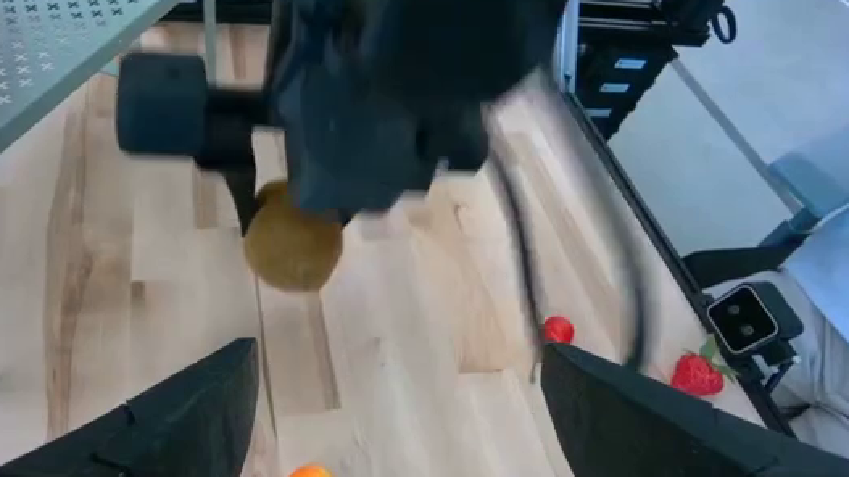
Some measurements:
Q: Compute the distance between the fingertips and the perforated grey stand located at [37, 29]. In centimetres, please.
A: The gap is 30.0 cm.
